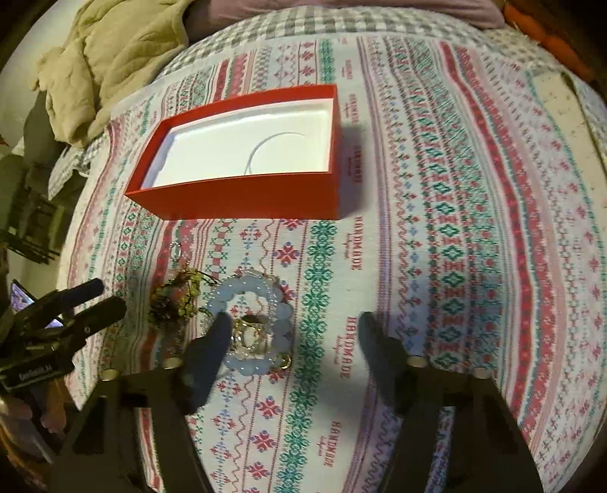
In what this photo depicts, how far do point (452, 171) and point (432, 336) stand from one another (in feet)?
0.449

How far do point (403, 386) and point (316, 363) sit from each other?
90 millimetres

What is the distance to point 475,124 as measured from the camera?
0.160 m

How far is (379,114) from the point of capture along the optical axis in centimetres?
19.1

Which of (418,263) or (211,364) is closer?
(211,364)

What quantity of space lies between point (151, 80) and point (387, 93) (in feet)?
1.565

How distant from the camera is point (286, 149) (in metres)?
0.167

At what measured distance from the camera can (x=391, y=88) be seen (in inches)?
7.62

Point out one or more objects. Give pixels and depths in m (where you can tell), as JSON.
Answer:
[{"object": "open red box", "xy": [242, 197], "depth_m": 0.161}, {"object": "beige blanket", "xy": [110, 57]}, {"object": "pale blue bead bracelet", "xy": [282, 326]}, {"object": "small ring", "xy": [175, 250]}, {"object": "dark bracelet", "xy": [178, 299]}]

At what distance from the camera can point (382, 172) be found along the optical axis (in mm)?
176

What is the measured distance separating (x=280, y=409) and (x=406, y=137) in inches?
9.81

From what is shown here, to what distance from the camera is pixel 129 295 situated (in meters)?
0.202

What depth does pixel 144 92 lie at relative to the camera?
302 mm

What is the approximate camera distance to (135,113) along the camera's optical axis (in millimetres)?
316

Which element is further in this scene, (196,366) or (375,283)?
(375,283)

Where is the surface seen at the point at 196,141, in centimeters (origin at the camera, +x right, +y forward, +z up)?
(-9.8, 19.3, 11.3)

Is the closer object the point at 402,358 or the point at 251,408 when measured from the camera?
the point at 402,358

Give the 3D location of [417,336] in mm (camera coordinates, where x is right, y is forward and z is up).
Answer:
(79, 134, -53)
